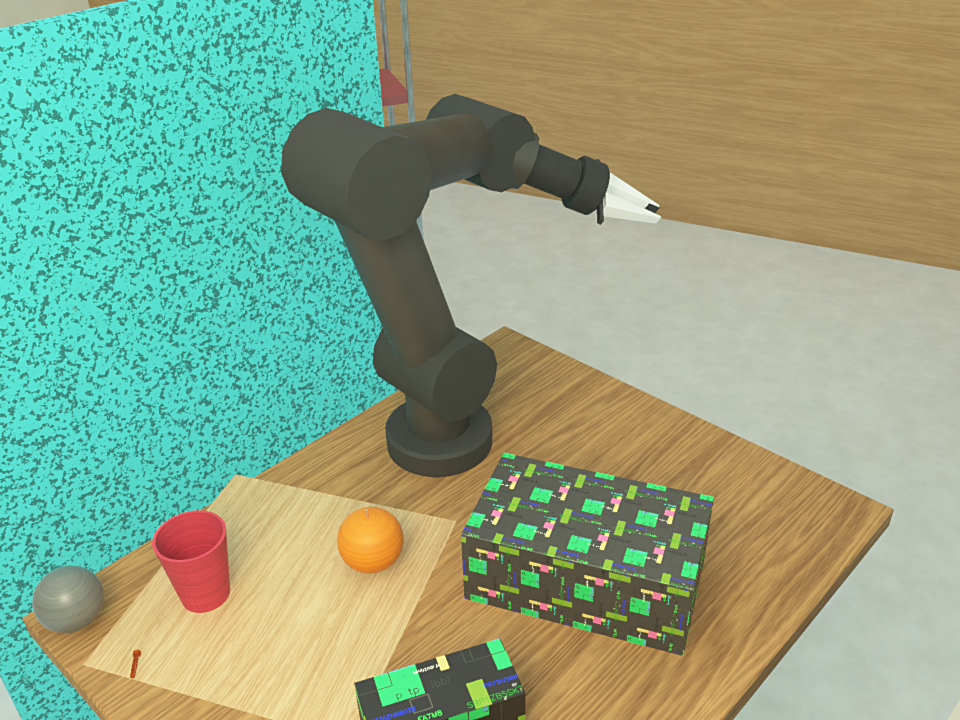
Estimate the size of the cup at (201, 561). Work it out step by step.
Real span ≈ 10.2 cm
Edges: (178, 514), (222, 603)
Span in the image = √((222 − 178)² + (603 − 514)²) = 99 px
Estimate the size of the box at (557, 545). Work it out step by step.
Real span ≈ 23.0 cm
Edges: (466, 525), (700, 576)
Span in the image = √((700 − 466)² + (576 − 525)²) = 239 px
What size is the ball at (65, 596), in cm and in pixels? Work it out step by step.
Real span ≈ 6.5 cm
Edges: (44, 576), (91, 622)
Span in the image = √((91 − 44)² + (622 − 576)²) = 66 px
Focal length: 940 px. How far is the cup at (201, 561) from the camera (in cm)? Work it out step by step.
Distance from the camera = focal length × real span / span in the image = 940 × 10.2 / 99 = 96.8 cm
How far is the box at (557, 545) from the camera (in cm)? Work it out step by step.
Distance from the camera = focal length × real span / span in the image = 940 × 23.0 / 239 = 90.5 cm
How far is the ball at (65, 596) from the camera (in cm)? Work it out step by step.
Distance from the camera = focal length × real span / span in the image = 940 × 6.5 / 66 = 92.6 cm
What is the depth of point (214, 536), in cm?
97.7
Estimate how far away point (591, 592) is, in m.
0.902
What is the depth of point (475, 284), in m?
2.850
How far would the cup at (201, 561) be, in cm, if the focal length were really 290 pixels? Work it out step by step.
Distance from the camera = focal length × real span / span in the image = 290 × 10.2 / 99 = 29.9 cm
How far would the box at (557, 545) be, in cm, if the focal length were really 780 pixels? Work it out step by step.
Distance from the camera = focal length × real span / span in the image = 780 × 23.0 / 239 = 75.1 cm
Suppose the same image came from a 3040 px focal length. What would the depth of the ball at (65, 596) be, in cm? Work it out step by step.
Distance from the camera = focal length × real span / span in the image = 3040 × 6.5 / 66 = 299.4 cm
